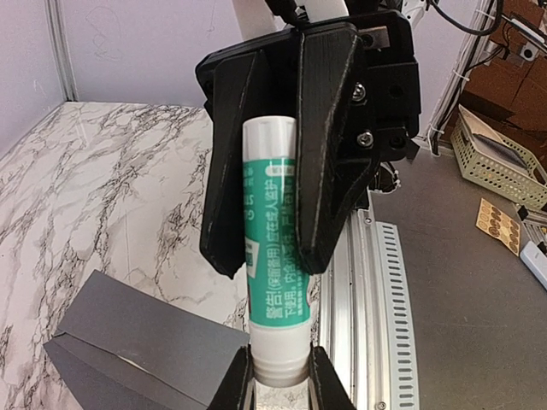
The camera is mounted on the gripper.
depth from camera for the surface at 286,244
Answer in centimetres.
7.7 cm from the camera.
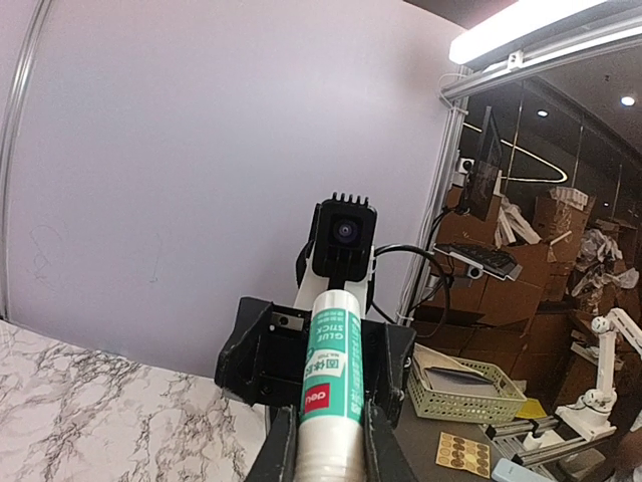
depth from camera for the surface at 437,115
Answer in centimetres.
70.4 cm from the camera.
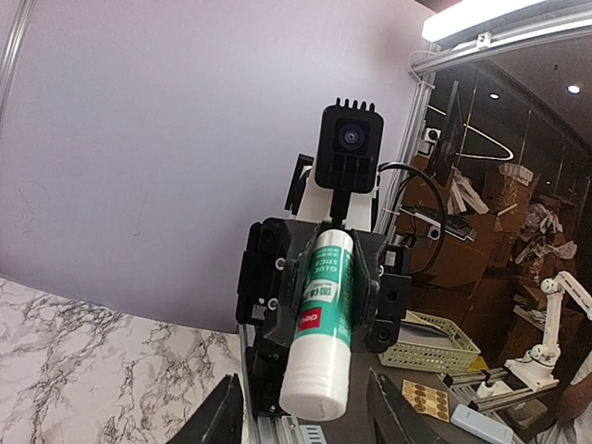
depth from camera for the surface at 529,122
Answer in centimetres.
261.1 cm from the camera.
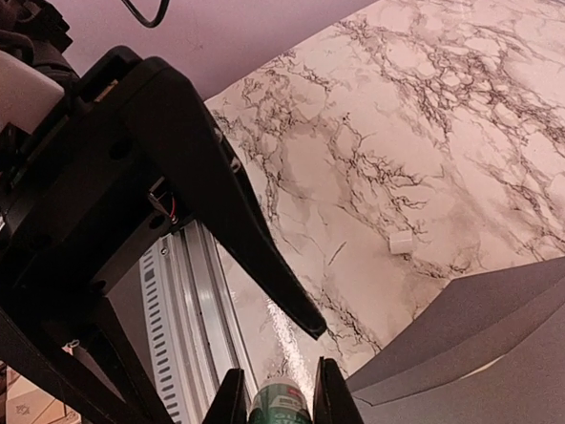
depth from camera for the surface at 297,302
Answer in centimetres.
8.2 cm from the camera.
